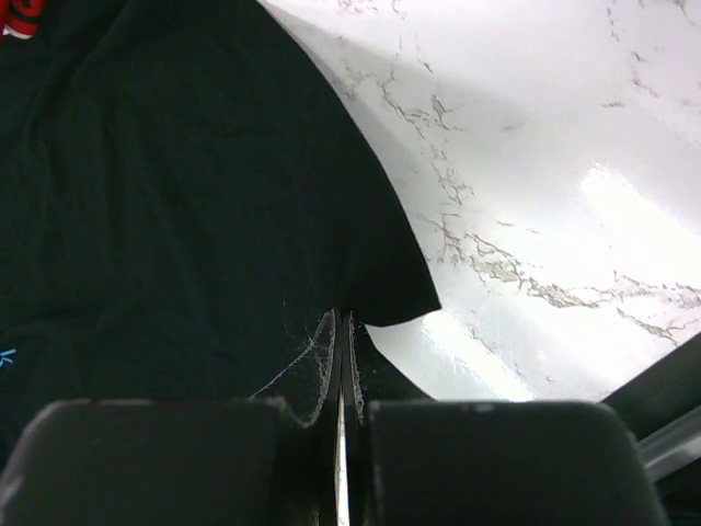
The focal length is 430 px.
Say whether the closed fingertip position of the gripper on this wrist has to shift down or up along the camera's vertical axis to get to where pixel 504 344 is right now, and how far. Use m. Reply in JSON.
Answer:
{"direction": "down", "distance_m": 0.025}

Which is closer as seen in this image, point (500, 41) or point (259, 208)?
point (500, 41)

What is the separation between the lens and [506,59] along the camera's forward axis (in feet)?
0.696

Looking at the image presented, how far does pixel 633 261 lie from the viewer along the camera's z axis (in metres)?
0.209

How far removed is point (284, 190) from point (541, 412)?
26.0cm

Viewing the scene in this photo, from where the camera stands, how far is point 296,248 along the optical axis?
0.939 ft

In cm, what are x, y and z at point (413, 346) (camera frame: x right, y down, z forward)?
(4.1, 5.2, 26.8)

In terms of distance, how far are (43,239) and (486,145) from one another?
397 mm

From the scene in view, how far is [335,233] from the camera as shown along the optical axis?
0.266 meters

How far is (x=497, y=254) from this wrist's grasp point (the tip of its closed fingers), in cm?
12.3

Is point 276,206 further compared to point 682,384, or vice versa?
point 276,206

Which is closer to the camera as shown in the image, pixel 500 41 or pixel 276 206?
pixel 500 41

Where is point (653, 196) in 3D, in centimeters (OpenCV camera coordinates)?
(14.4, -3.2, 20.0)

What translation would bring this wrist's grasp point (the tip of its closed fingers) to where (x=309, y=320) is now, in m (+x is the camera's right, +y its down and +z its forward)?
(-0.025, 0.018, 0.146)

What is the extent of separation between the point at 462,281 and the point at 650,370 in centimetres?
10.4

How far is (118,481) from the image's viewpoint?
0.101ft

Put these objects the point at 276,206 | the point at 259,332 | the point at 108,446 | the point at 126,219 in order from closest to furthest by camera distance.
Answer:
the point at 108,446
the point at 276,206
the point at 259,332
the point at 126,219

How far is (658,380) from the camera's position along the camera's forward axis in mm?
217

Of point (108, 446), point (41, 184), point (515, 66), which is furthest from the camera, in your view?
point (41, 184)

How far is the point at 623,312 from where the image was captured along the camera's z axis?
0.216 m

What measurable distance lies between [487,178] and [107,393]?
0.378 meters

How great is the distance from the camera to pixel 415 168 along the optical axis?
0.243m

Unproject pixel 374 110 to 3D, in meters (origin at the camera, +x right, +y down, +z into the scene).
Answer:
(0.015, -0.088, 0.245)

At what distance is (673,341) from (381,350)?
0.512 ft

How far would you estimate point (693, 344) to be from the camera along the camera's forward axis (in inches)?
8.16

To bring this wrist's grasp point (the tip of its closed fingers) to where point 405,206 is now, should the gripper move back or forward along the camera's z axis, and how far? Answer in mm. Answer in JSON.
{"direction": "forward", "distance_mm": 101}

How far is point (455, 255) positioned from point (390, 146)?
0.073 metres
